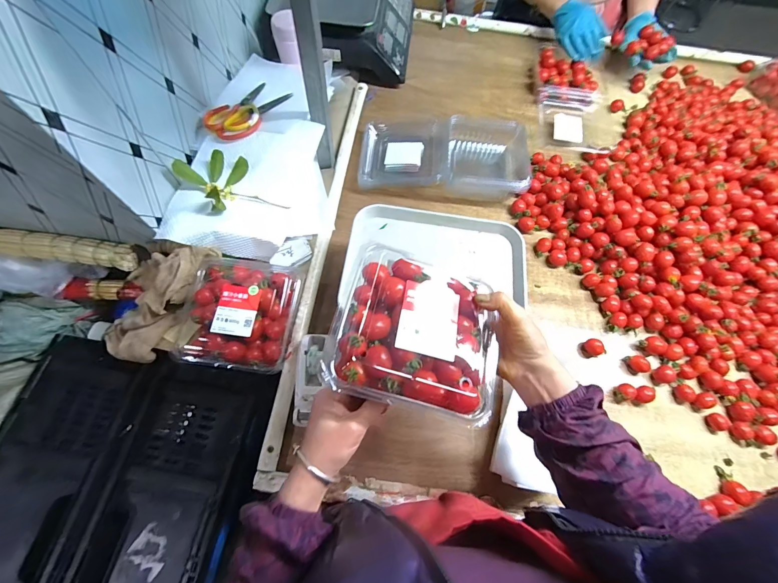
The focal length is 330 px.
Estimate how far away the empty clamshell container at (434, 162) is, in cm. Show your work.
Endpoints: (361, 148), (531, 164)
Actual span ~ 37.0 cm
Span in pixels = sqrt((531 - 361)**2 + (164 - 148)**2) = 171 px
Distance from the camera = focal length * actual span / span in pixels = 330 * 37.0 / 171 = 71.4 cm
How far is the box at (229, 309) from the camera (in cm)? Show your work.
Endpoints: (184, 306), (294, 324)
Actual span ~ 18.0 cm
Span in pixels = sqrt((294 - 184)**2 + (324 - 306)**2) = 111 px
Distance from the camera = focal length * actual span / span in pixels = 330 * 18.0 / 111 = 53.5 cm
